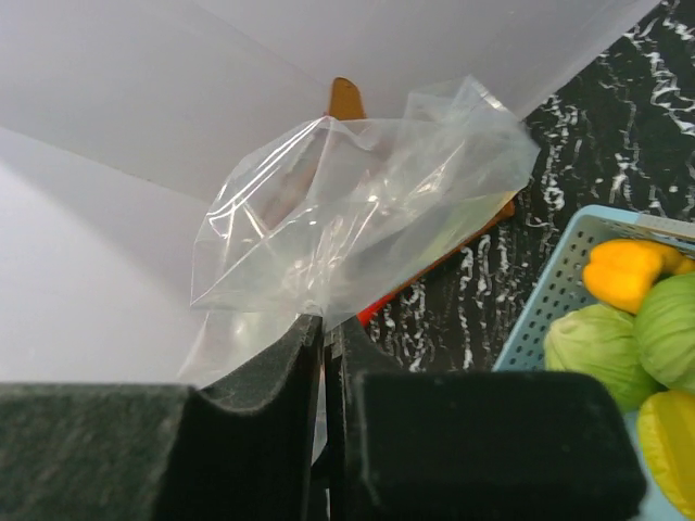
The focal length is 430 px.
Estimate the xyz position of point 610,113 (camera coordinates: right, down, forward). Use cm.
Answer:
(32.8, -18.9, 52.8)

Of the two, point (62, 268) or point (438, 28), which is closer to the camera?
point (438, 28)

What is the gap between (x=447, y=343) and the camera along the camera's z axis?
664mm

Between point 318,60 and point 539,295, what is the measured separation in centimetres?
48.1

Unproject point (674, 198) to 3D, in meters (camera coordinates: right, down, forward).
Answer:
(0.330, -0.067, 0.426)

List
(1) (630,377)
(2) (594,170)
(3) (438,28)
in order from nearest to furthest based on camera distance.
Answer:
1. (1) (630,377)
2. (2) (594,170)
3. (3) (438,28)

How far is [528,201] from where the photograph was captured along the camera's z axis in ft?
2.00

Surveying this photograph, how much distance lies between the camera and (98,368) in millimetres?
739

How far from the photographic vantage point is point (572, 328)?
1.261 ft

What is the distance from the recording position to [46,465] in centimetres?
2.9

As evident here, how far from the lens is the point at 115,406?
3.2 cm

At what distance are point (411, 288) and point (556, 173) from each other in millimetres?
332

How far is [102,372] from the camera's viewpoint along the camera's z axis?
74.0 centimetres

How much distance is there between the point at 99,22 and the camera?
630mm

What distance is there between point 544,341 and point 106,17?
734 millimetres

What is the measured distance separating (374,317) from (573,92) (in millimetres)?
537
